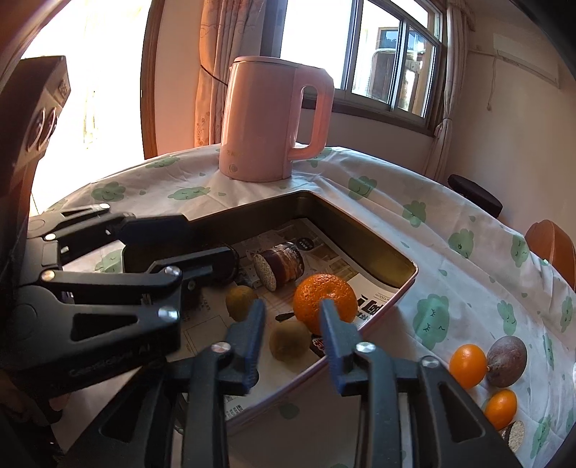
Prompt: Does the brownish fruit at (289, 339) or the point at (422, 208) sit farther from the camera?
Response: It's the point at (422, 208).

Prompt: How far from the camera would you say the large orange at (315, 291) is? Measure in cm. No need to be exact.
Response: About 14 cm from the camera.

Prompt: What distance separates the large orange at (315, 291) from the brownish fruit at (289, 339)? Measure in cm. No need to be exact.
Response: It comes to 4 cm.

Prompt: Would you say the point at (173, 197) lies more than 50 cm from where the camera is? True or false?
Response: False.

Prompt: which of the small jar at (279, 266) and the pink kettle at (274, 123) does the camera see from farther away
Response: My answer is the pink kettle.

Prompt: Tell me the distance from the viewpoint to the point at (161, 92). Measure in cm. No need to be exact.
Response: Close to 64 cm.

